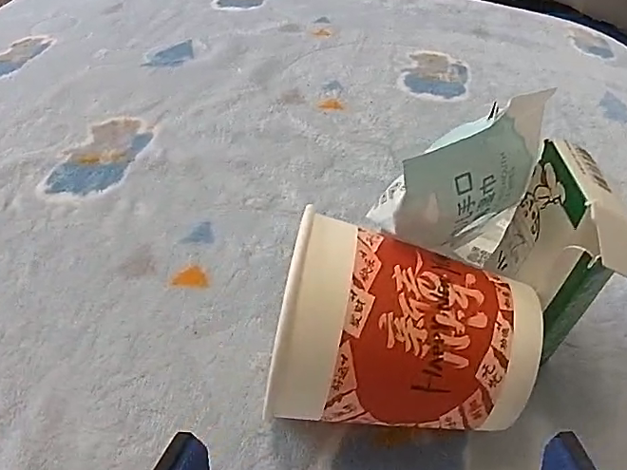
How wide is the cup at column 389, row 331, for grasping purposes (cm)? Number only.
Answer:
5.6
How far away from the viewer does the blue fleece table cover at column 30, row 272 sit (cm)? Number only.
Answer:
23.6
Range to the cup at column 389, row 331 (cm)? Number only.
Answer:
16.6
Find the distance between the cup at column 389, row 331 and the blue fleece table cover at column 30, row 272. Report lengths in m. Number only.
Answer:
0.179
